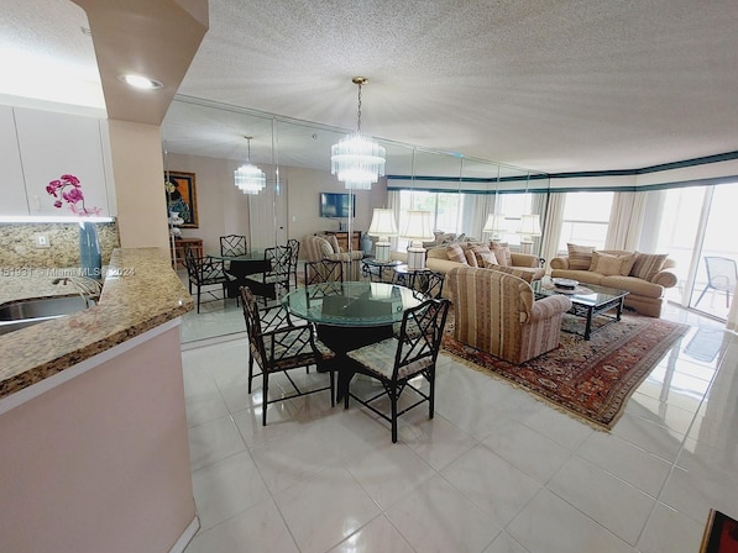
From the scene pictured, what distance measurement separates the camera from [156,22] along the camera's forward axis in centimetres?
108

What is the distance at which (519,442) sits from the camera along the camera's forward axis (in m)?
2.08

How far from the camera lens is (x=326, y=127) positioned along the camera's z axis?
400 cm

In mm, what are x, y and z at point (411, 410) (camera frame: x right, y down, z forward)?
(314, 994, 2390)

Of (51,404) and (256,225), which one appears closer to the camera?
(51,404)

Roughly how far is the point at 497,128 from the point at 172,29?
12.1 ft

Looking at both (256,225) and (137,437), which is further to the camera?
(256,225)

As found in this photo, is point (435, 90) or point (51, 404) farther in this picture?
point (435, 90)

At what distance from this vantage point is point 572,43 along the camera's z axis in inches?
73.2

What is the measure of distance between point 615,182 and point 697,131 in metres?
3.35

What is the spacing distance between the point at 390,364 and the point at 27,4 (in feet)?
8.95

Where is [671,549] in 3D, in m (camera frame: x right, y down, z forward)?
(1.36, 1.23, 1.44)

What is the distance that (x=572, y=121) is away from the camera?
343 cm

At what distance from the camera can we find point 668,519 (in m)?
1.59

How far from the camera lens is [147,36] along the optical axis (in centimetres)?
116

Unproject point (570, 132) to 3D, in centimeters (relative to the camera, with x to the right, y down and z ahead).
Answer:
(248, -177, 389)

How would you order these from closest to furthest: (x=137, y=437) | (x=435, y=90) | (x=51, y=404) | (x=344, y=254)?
(x=51, y=404), (x=137, y=437), (x=435, y=90), (x=344, y=254)

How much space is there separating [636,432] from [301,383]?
8.12 feet

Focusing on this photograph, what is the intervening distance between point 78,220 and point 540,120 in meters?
4.38

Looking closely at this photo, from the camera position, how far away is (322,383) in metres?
2.71

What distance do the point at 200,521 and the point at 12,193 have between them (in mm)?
2504

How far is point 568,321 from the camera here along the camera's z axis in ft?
14.4

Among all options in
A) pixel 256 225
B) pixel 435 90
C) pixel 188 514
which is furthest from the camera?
pixel 256 225
